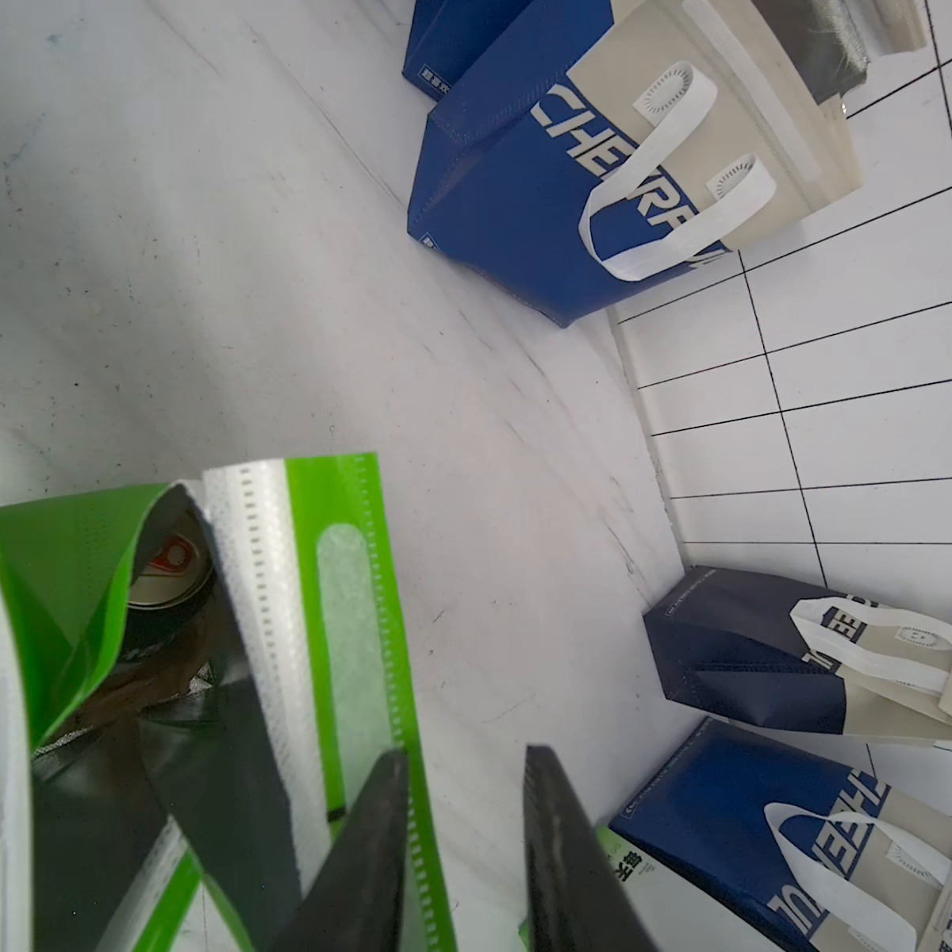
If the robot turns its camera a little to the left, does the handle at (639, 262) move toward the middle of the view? no
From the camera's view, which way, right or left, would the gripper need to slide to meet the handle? right
